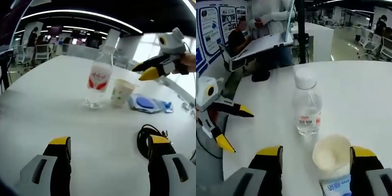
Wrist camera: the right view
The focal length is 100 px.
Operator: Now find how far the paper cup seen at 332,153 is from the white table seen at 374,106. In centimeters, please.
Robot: 23.3 cm
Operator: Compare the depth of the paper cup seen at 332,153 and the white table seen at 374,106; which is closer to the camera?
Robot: the paper cup
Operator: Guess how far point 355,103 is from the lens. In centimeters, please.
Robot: 30.5 cm
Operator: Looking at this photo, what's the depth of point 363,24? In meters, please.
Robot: 3.201 m
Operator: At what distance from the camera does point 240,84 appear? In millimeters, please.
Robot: 484 mm
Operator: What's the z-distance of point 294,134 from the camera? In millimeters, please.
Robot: 265 mm
